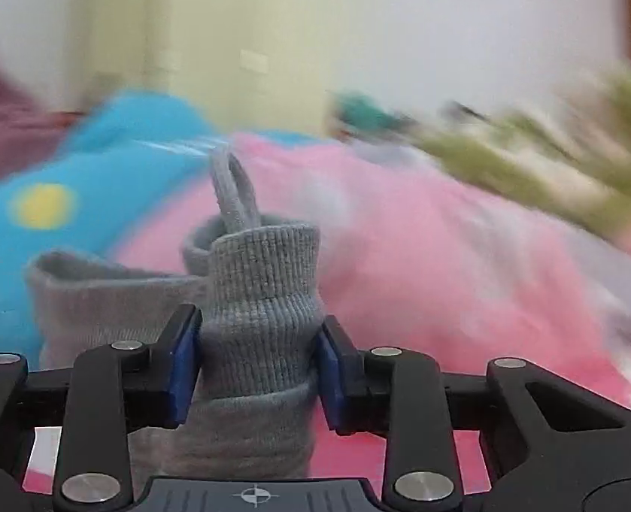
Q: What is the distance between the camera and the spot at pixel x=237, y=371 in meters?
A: Approximately 0.14 meters
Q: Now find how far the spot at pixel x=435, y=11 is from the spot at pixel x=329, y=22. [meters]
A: Approximately 0.67 meters
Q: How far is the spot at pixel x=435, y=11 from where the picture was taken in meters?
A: Approximately 2.51 meters
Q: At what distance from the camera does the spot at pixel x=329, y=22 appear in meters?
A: Approximately 2.16 meters
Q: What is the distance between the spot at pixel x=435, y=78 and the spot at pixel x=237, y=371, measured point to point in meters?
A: Approximately 2.64 meters
